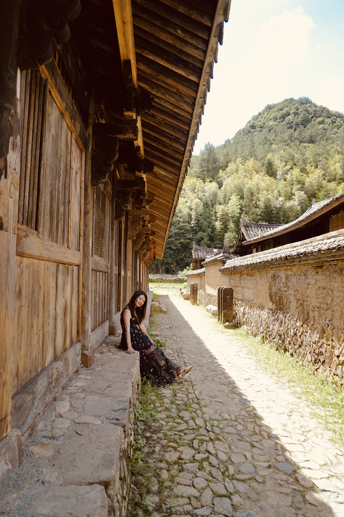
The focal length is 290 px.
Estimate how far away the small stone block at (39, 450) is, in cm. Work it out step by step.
Edges: (28, 449), (54, 447)
Physical span ≈ 14.1 cm
Span in pixels = √((54 − 28)² + (449 − 447)²) = 26 px
Distance from the camera = focal length × physical span ÷ span in pixels = 290 × 14.1 ÷ 26 = 157.3 cm
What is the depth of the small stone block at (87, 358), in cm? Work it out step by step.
Edges: (89, 348), (89, 367)
Physical span ≈ 19.9 cm
Span in pixels = 367 − 348 = 19 px
Distance from the camera = focal length × physical span ÷ span in pixels = 290 × 19.9 ÷ 19 = 303.7 cm
